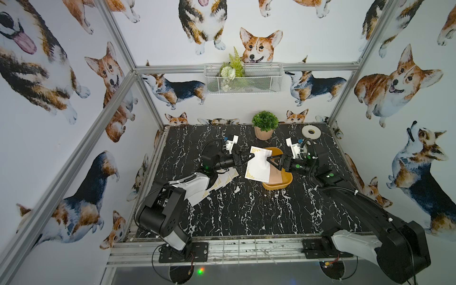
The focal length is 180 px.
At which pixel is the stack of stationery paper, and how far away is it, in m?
(275, 176), 0.978 m
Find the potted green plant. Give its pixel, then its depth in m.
(264, 122), 1.013 m
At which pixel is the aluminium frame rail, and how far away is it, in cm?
(139, 66), 93.8 cm
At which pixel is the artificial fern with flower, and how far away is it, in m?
(228, 72), 0.837 m
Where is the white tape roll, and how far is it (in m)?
(305, 130), 1.209 m
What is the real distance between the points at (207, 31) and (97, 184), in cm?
80.4
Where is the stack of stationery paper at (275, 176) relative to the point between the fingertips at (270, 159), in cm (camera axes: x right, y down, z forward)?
6.2, 11.3, 20.2
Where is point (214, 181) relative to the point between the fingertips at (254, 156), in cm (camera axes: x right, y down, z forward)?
-16.5, 9.5, -7.7
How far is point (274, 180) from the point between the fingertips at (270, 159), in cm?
22.9
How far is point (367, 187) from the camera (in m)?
0.944
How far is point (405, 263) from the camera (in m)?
0.400
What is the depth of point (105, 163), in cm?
72.7
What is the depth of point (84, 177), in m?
0.628
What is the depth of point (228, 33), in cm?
83.8
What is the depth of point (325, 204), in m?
0.883
